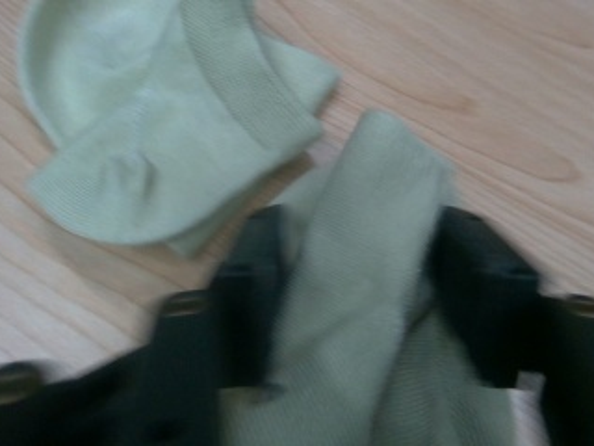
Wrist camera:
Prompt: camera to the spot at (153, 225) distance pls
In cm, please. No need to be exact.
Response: About 10 cm.

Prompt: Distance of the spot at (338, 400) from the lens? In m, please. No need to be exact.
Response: The spot at (338, 400) sits about 0.08 m away.

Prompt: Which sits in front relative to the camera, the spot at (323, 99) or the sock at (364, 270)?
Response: The sock at (364, 270), it seems.

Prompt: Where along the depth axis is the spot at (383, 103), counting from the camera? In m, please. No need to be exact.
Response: About 0.14 m from the camera.

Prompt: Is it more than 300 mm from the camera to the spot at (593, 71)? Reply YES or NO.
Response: NO.

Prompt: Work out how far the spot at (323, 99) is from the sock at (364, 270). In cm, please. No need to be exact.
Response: That's roughly 7 cm.

